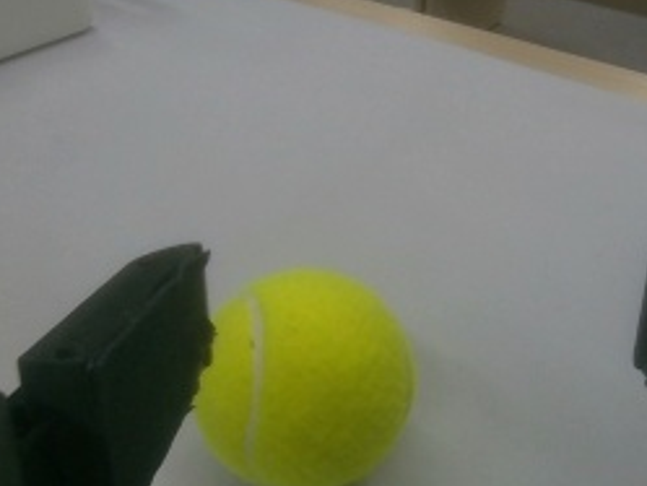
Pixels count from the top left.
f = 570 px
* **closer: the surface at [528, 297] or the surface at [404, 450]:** The surface at [404, 450].
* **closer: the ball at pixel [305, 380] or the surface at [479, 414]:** The ball at pixel [305, 380].
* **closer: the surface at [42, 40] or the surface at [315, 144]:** The surface at [315, 144].
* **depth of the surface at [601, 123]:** 356 millimeters.
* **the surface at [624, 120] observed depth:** 357 millimeters.
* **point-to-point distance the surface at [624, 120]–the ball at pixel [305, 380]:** 313 millimeters.
